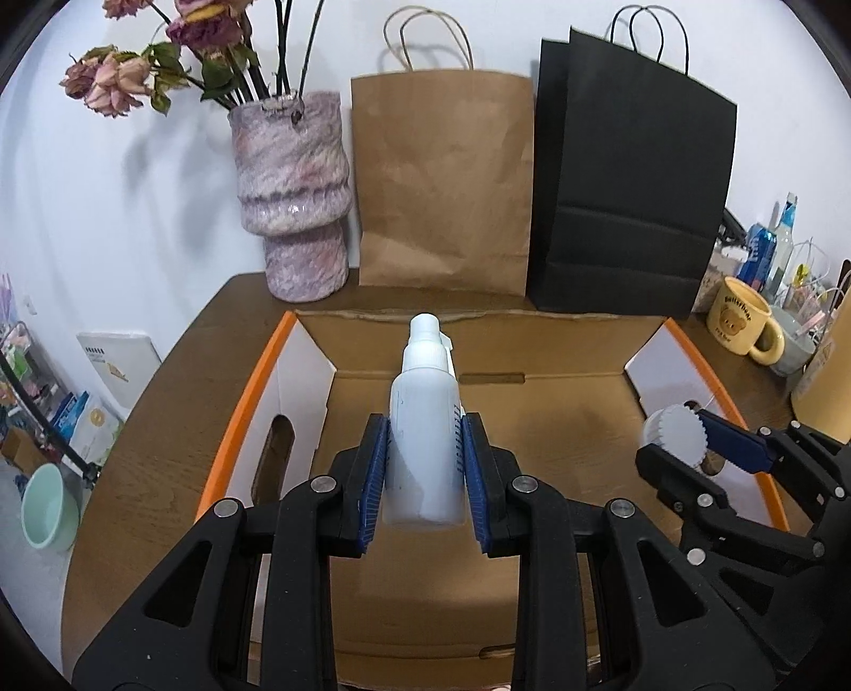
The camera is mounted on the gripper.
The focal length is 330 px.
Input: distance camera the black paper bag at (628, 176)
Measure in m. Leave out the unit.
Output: 0.264
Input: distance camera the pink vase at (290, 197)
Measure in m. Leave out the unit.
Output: 0.282
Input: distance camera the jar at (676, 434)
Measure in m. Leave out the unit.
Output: 0.118
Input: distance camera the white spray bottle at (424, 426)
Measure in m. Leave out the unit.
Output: 0.108
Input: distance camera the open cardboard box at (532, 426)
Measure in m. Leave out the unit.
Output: 0.238
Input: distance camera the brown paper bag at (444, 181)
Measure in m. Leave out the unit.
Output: 0.325
